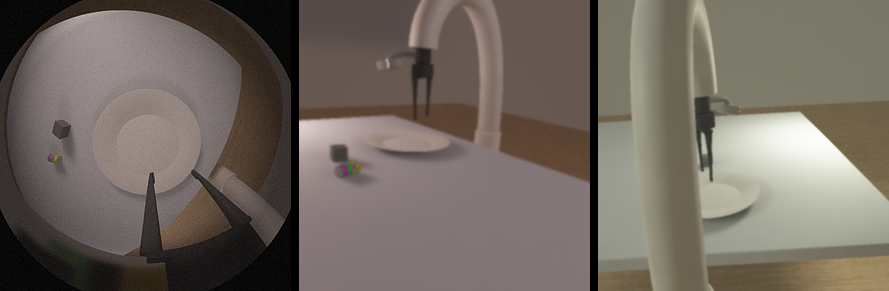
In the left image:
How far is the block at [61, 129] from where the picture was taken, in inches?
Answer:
around 6.5 in
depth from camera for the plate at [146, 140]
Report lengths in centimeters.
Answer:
around 21.1 cm
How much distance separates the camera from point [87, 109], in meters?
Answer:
around 0.191 m
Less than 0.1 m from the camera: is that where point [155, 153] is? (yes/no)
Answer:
no
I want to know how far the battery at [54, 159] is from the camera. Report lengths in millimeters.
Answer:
around 193 mm
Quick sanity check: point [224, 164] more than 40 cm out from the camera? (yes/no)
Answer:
yes
